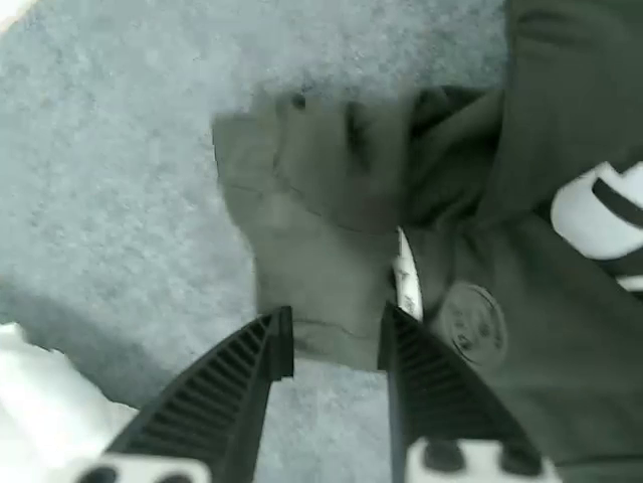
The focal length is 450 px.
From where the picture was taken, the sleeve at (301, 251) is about 20cm away.
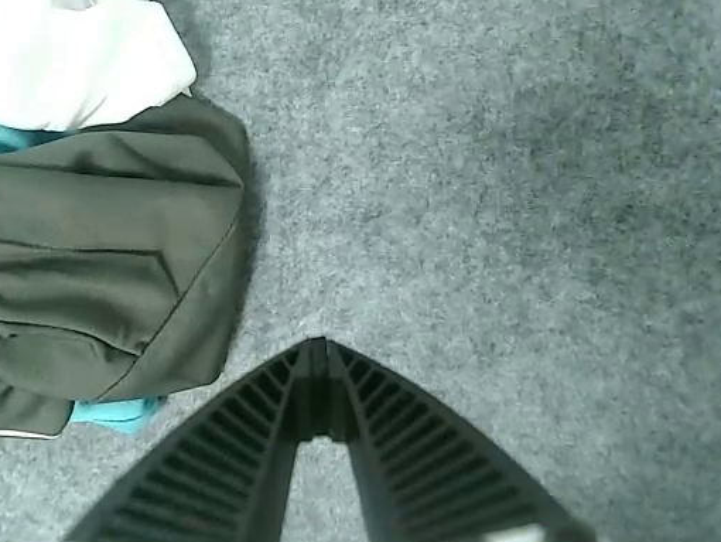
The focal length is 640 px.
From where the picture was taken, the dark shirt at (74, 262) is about 21cm away.
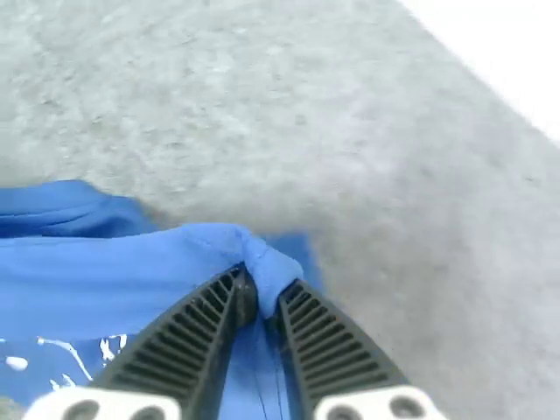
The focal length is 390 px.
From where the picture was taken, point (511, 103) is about 32cm away.
